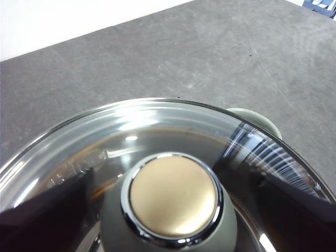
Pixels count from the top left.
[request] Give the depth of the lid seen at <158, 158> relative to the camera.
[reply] approximately 12.0 cm
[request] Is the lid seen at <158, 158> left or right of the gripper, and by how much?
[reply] left by 0.7 cm
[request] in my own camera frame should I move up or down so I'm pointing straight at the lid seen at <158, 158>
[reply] up
